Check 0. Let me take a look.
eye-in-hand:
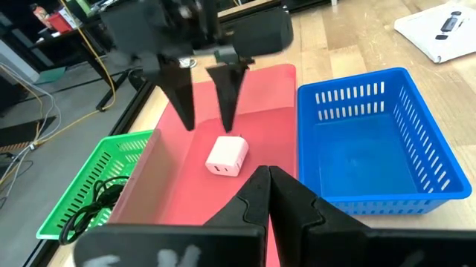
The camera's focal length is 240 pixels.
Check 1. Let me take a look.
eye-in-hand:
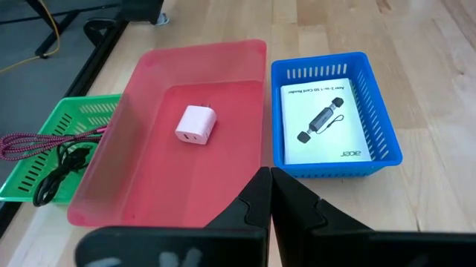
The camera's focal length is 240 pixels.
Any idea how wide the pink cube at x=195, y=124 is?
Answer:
roughly 1.7 inches
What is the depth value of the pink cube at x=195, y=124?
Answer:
Estimated at 12.3 inches.
